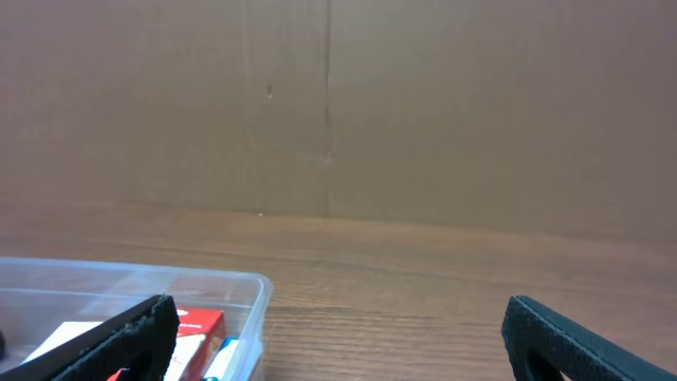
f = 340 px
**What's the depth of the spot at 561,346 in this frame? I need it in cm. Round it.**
7 centimeters

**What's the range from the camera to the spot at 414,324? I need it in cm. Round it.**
38 centimeters

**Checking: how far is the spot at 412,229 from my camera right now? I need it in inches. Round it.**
24 inches

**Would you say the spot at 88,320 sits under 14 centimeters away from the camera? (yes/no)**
no

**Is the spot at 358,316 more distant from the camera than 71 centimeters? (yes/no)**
no

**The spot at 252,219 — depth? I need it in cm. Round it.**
64 centimeters

